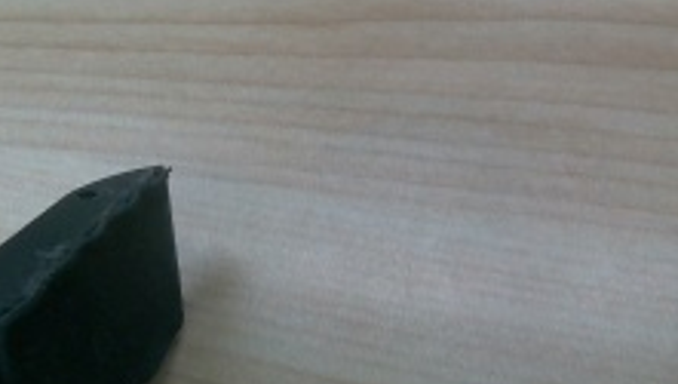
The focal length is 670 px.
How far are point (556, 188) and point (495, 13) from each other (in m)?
0.036

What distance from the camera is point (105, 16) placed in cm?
12.8

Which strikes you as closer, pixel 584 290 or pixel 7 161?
pixel 584 290

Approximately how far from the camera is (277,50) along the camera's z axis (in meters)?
0.120

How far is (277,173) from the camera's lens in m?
0.110

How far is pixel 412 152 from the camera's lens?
4.29 inches

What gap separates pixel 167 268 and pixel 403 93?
0.164 feet

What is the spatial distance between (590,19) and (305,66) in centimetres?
5.3

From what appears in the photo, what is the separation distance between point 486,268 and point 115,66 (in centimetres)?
7.4

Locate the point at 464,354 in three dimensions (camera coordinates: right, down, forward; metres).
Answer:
(0.018, 0.023, 0.095)

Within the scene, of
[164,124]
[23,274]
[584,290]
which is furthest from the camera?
[164,124]

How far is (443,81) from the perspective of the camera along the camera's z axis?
114 millimetres

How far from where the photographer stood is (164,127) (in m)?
0.116

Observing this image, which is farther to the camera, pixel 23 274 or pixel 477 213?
pixel 477 213

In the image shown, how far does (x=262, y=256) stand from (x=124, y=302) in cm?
3.1

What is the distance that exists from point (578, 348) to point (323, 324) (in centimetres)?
3.7

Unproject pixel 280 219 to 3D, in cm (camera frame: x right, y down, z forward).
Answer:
(-0.9, 0.4, 10.7)

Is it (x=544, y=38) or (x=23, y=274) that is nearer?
(x=23, y=274)

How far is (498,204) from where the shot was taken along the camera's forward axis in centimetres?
10.3

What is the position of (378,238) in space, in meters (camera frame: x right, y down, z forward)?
(0.006, 0.007, 0.103)

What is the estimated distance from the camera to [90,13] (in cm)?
12.9

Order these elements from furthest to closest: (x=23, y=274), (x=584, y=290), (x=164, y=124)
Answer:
(x=164, y=124) → (x=584, y=290) → (x=23, y=274)

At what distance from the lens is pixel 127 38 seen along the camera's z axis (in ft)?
0.412
